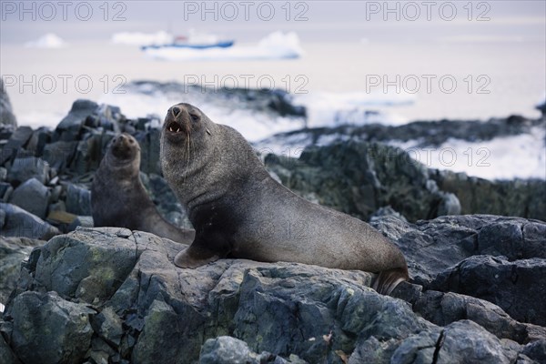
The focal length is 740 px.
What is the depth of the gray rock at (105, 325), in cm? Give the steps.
Edge pixels: (92, 316), (118, 346)
True size ≈ 34.1 cm
Apparent size = √((118 − 92)² + (346 − 316)²) = 40 px
Distance from the camera = focal length × true size / apparent size = 740 × 34.1 / 40 = 630.9 cm
